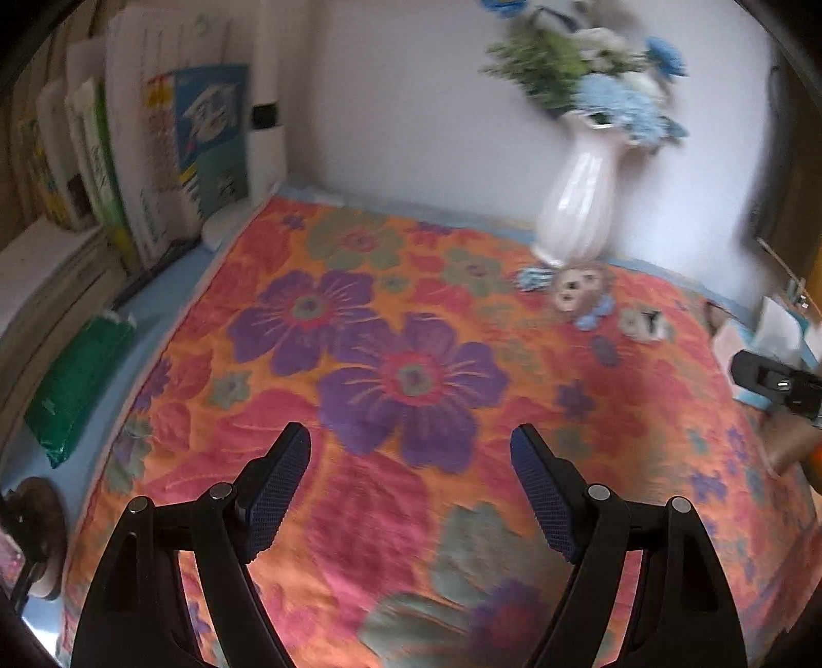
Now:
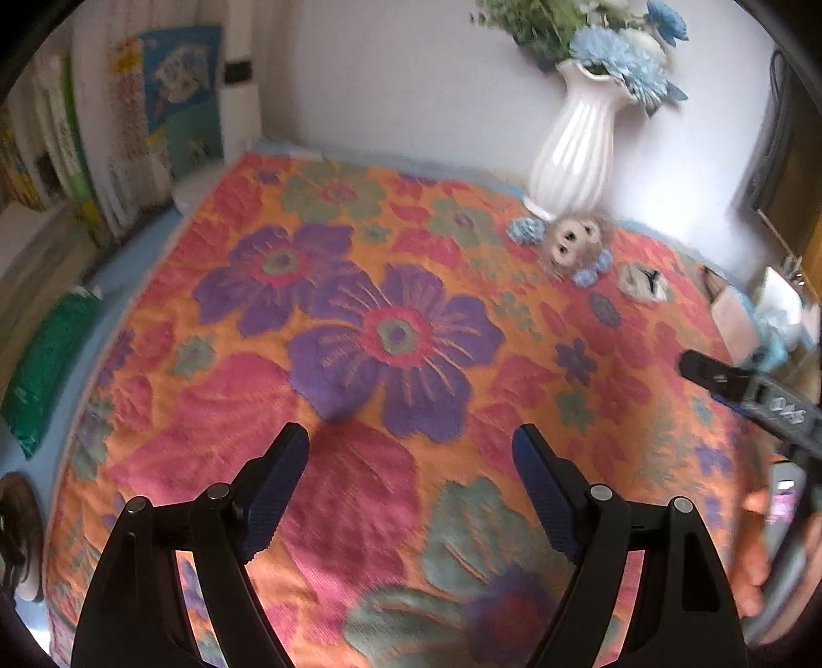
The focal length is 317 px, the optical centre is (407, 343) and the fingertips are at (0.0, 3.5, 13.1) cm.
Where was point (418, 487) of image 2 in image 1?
[430, 510]
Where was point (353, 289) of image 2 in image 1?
[374, 335]
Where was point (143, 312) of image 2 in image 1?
[179, 344]
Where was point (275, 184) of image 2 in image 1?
[300, 230]
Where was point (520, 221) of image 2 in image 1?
[526, 271]
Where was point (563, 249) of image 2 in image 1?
[566, 297]
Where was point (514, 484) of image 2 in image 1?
[514, 508]
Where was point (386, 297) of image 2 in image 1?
[404, 343]
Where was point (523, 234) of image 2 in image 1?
[529, 282]
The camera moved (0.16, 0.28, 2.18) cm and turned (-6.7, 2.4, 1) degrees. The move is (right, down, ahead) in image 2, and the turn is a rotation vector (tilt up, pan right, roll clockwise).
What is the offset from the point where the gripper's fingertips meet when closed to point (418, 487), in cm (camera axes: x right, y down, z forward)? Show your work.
Match in image 1: (430, 510)
Lens distortion: too large to triangulate
Depth ≈ 11.9 cm
Right of the camera ≈ 0.5 cm
Down from the camera ≈ 5.8 cm
From the fingertips = (right, down, depth) − fingertips = (0.5, 5.8, 11.9) − (0.0, 3.5, 13.1) = (0.5, 2.3, -1.2) cm
If I closed now, would that point be between the fingertips? no
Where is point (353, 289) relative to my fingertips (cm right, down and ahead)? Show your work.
Match in image 1: (374, 335)
Lens distortion: small
Without the rotation = (374, 335) rotated by (6.7, -2.4, -1) degrees = (360, 298)
Shift in y = 298 − 289 = 9 px, too small to triangulate
Depth ≈ 18.3 cm
Right of the camera = (x − centre x) × depth / focal length = (353 − 407) × 18.3 / 317 = -3.1 cm
Down from the camera = (y − centre y) × depth / focal length = (289 − 343) × 18.3 / 317 = -3.1 cm
From the fingertips = (right, down, depth) − fingertips = (-3.1, -3.1, 18.3) − (0.0, 3.5, 13.1) = (-3.1, -6.6, 5.2) cm
If I closed now, would that point be between the fingertips? no
